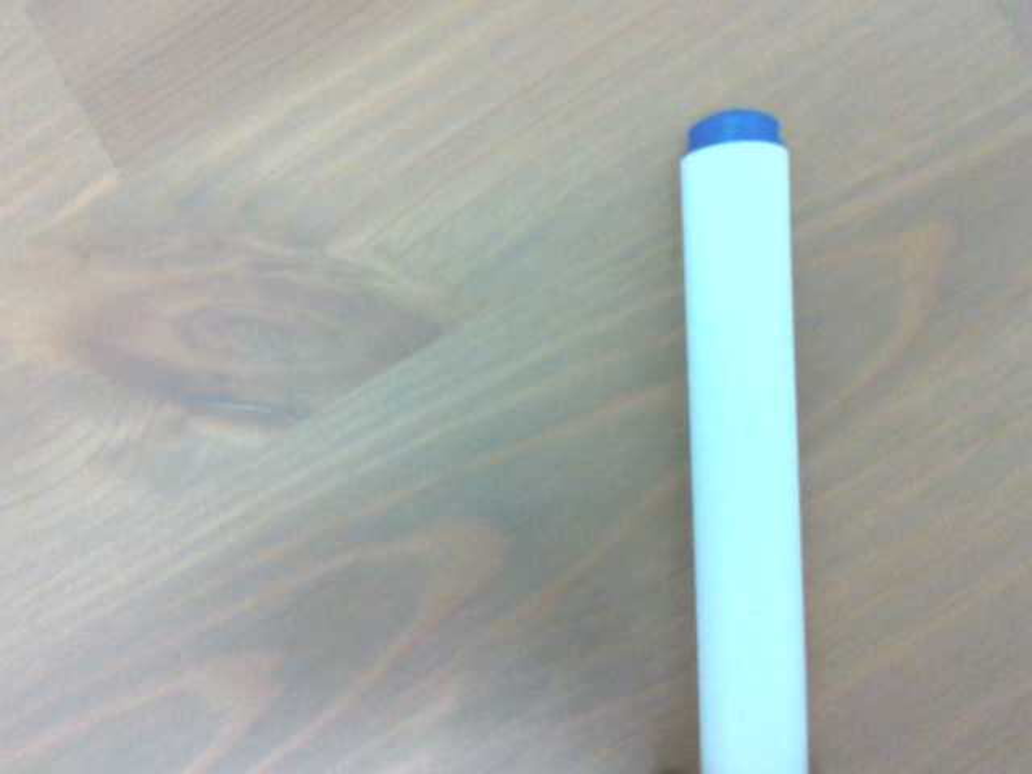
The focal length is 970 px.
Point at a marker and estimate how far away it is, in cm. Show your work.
Pixel: (736, 210)
Edge pixels: (690, 444), (796, 440)
Apparent size = √((796 - 690)² + (444 - 440)²) = 106 px
Actual size ≈ 1.4 cm
Distance = focal length × actual size / apparent size = 970 × 1.4 / 106 = 12.8 cm
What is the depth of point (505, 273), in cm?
14.9
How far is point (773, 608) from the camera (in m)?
0.13
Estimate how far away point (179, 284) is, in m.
0.15
